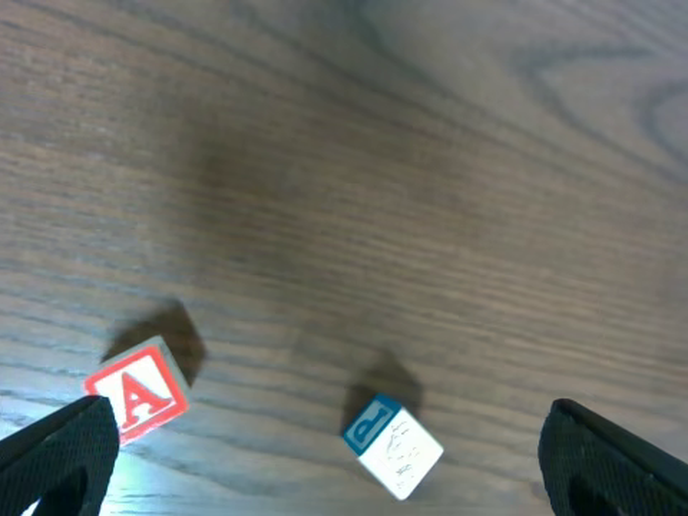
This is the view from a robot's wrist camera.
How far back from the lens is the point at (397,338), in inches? 9.7
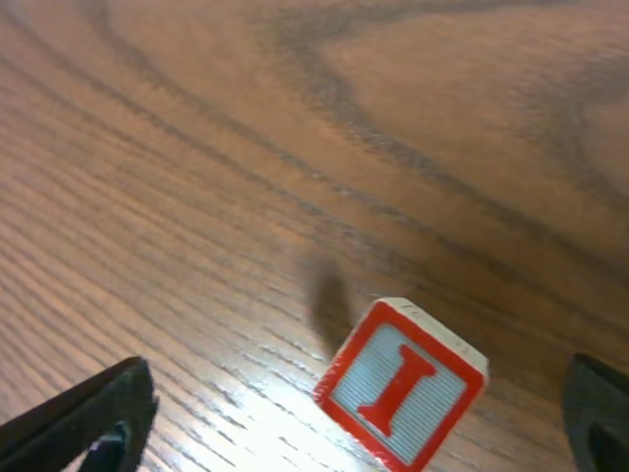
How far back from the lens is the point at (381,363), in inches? 3.6
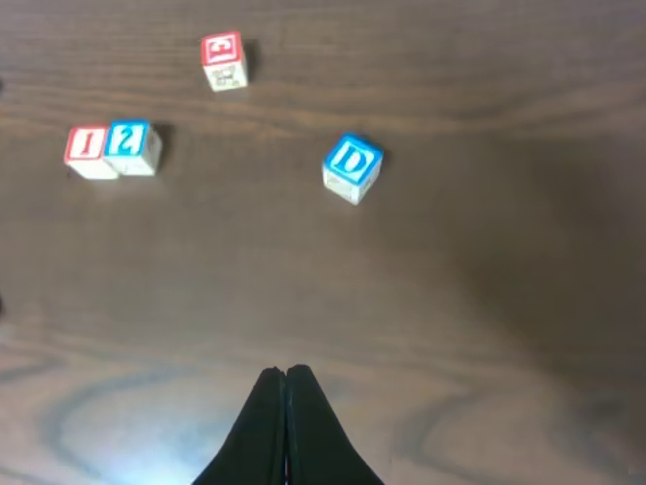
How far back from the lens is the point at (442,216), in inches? 12.3
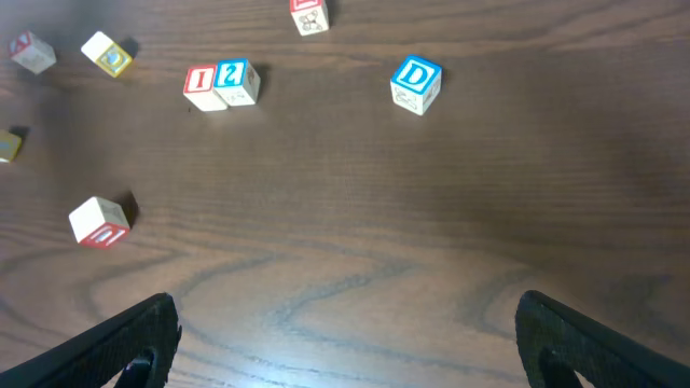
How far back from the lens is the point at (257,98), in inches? 13.3
